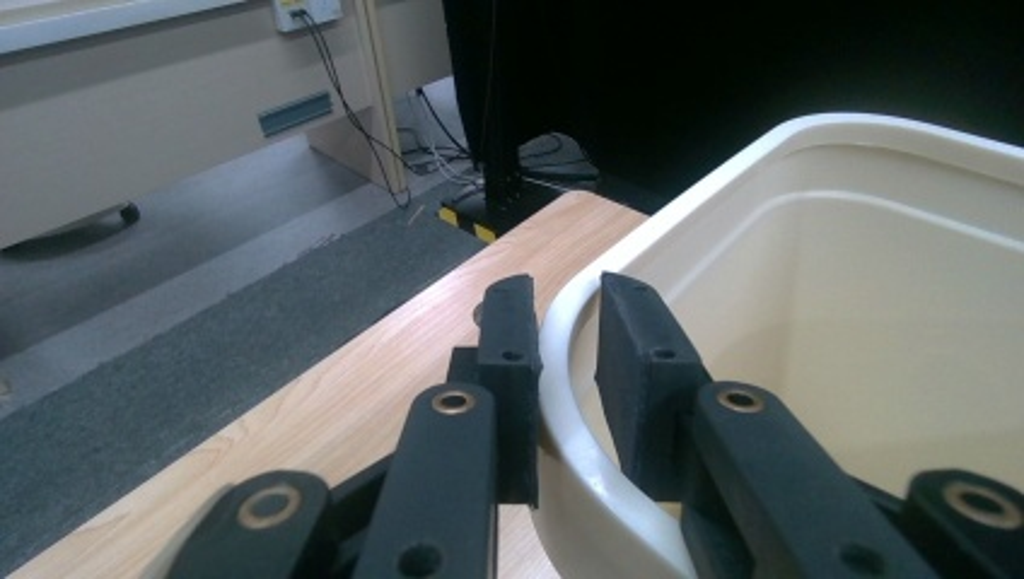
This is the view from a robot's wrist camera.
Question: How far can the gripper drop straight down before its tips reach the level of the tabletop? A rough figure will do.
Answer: 29 cm

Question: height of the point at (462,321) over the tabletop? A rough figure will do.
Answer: 0 cm

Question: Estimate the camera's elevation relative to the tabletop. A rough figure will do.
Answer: 37 cm

